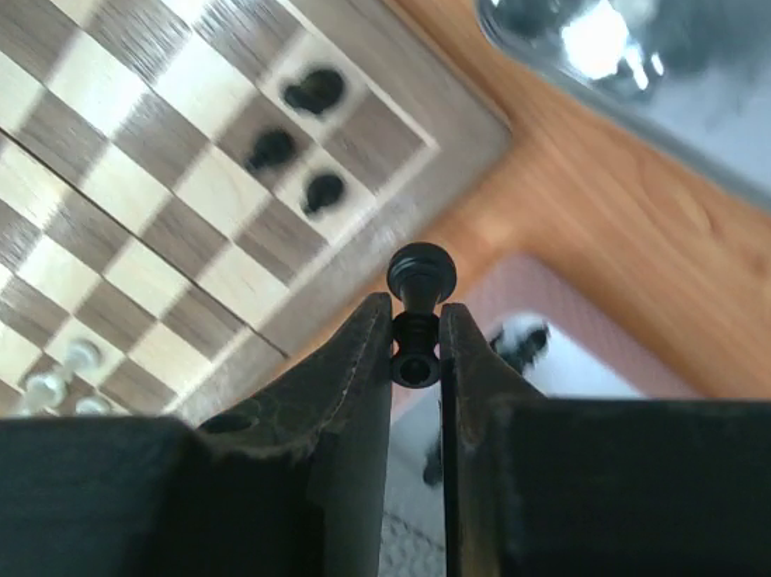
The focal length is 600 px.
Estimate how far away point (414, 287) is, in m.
0.154
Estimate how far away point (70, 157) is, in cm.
24.4
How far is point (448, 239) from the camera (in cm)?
27.4
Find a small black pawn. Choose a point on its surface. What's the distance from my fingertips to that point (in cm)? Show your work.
Where the fingertips would meet: pixel (416, 309), depth ≈ 14.9 cm
Small black pawn: pixel (312, 96), depth ≈ 22.3 cm
Forward = object depth - fingertip depth = 22.3 - 14.9 = 7.4 cm
Right of the fingertips ≈ -4.1 cm
Down from the fingertips ≈ -7.0 cm
Total distance = sqrt(forward^2 + right^2 + down^2) = sqrt(7.4^2 + (-4.1)^2 + (-7.0)^2) = 11.0 cm
